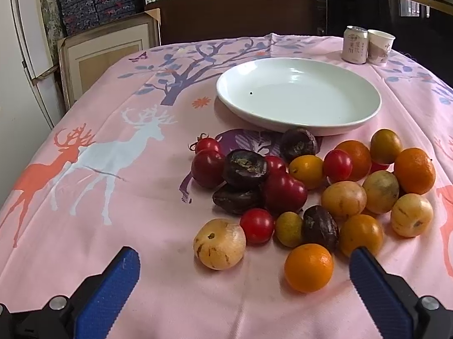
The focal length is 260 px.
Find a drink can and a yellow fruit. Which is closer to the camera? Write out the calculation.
Drink can: pixel (355, 44), depth ≈ 51.8 cm
Yellow fruit: pixel (219, 243), depth ≈ 18.5 cm
Depths: 18.5 < 51.8
Closer: yellow fruit
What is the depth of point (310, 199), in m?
0.248
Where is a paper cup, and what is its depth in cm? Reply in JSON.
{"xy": [381, 47], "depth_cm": 50.6}
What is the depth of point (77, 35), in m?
1.081
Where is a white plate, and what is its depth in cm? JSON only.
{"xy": [356, 112], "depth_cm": 35.7}
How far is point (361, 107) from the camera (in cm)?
36.0
